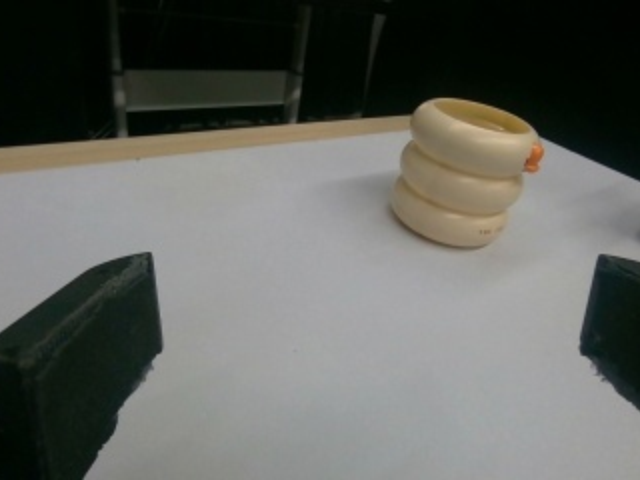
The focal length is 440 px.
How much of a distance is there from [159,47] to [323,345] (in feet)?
5.489

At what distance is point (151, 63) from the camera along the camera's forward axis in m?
1.627

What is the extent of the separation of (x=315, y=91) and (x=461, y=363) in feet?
7.461

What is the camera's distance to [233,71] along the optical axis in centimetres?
174.3

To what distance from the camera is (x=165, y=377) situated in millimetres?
217

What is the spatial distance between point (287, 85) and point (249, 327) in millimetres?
1803

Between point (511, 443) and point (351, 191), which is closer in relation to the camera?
point (511, 443)

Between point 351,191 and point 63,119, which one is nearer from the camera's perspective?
point 351,191

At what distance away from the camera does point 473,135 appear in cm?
30.8

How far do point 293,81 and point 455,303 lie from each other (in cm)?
174.6

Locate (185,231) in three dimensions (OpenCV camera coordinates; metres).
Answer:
(-0.098, -0.007, 0.319)

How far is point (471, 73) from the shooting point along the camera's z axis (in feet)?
4.447

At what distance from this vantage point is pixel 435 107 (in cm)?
33.4

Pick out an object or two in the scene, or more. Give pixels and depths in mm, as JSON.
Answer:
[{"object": "small orange knob", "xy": [533, 157], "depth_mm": 318}]

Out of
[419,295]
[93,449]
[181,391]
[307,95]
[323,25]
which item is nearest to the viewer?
[93,449]

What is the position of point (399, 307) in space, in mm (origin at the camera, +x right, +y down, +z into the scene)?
(53, 45, 288)

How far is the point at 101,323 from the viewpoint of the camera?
6.8 cm

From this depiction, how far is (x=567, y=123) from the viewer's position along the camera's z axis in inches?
39.29
